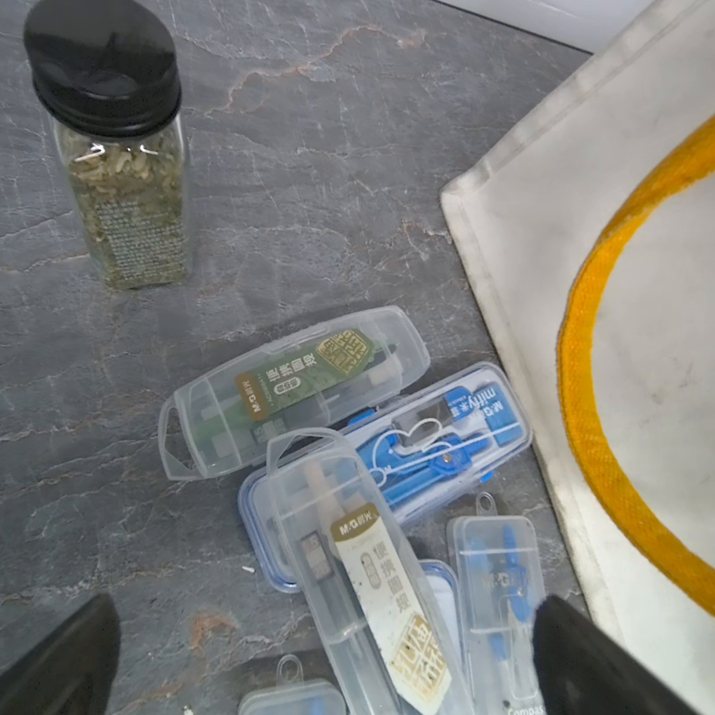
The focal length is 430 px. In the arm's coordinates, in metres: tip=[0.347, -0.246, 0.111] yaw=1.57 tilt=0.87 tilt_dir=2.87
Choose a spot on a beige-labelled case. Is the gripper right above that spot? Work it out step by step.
Beige-labelled case: pixel (377, 577)
Going straight down, the gripper lands at: (256, 574)
Offset right in the image ≈ 0.042 m
Offset up in the image ≈ 0.000 m
Image right, in the arm's axes = (cos(yaw), sin(yaw)) = (cos(1.57), sin(1.57)) = (0.001, 1.000)
Image up, in the arm's axes = (-sin(yaw), cos(yaw)) = (-1.000, 0.001)
Move = offset right × image right + offset up × image up = 0.042 × (0.001, 1.000) + 0.000 × (-1.000, 0.001) = (0.000, 0.042) m
New position = tip + move = (0.347, -0.246) + (0.000, 0.042) = (0.347, -0.204) m
Distance to move = √(0.000² + 0.042²) = 0.042 m
Lined up (within 0.02 m)? 0.042 ≥ 0.02, so no
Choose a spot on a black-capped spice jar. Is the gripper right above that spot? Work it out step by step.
Black-capped spice jar: pixel (123, 197)
Going straight down, the gripper lands at: (256, 574)
Offset right in the image ≈ -0.064 m
Offset up in the image ≈ 0.120 m
Image right, in the arm's axes = (cos(yaw), sin(yaw)) = (cos(1.57), sin(1.57)) = (0.001, 1.000)
Image up, in the arm's axes = (-sin(yaw), cos(yaw)) = (-1.000, 0.001)
Move = offset right × image right + offset up × image up = -0.064 × (0.001, 1.000) + 0.120 × (-1.000, 0.001) = (-0.120, -0.064) m
New position = tip + move = (0.347, -0.246) + (-0.120, -0.064) = (0.227, -0.310) m
Distance to move = √((-0.120)² + (-0.064)²) = 0.136 m
Lined up (within 0.02 m)? 0.136 ≥ 0.02, so no
